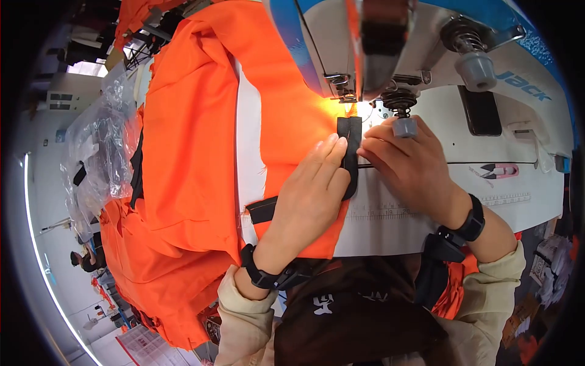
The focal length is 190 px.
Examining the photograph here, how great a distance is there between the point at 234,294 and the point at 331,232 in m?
0.174

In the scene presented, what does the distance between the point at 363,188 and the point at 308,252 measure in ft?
0.391

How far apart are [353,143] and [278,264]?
181 mm

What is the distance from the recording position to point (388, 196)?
0.740ft

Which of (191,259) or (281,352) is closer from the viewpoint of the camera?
(281,352)

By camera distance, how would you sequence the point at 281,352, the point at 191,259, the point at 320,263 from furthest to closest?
the point at 191,259 > the point at 320,263 > the point at 281,352

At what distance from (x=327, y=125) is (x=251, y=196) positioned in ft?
0.504

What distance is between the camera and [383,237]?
23.3 cm

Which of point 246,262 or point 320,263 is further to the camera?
point 320,263

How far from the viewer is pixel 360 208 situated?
0.239 meters

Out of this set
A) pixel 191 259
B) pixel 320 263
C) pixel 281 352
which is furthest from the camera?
pixel 191 259

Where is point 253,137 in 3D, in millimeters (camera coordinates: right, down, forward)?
(-64, -80, 268)

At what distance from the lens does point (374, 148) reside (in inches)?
6.87

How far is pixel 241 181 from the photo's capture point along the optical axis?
286mm

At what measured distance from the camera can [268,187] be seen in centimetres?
27.3

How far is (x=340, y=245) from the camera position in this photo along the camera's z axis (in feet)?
0.826

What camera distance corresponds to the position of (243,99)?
0.268m

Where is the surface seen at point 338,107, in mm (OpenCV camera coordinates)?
(54, -108, 221)

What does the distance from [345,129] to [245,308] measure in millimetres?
297

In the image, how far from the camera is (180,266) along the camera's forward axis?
0.476 m

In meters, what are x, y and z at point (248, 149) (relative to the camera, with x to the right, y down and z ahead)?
(-0.073, -0.063, 0.275)

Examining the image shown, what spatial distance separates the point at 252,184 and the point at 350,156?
14.9 cm
